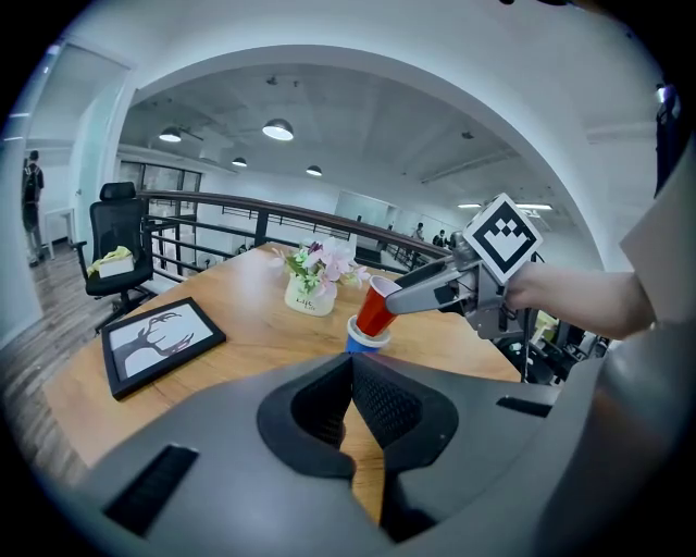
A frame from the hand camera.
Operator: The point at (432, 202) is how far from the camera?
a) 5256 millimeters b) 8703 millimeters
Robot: a)
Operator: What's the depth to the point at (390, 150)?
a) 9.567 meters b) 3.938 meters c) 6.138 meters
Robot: b)
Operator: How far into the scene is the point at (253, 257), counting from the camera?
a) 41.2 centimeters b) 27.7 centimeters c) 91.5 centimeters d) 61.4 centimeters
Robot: d)
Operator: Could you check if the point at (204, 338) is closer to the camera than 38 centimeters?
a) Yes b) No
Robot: a)
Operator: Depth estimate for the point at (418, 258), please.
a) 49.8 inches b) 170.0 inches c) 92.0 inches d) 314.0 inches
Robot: b)
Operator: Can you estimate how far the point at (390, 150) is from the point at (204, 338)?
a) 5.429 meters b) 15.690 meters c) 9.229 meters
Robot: a)
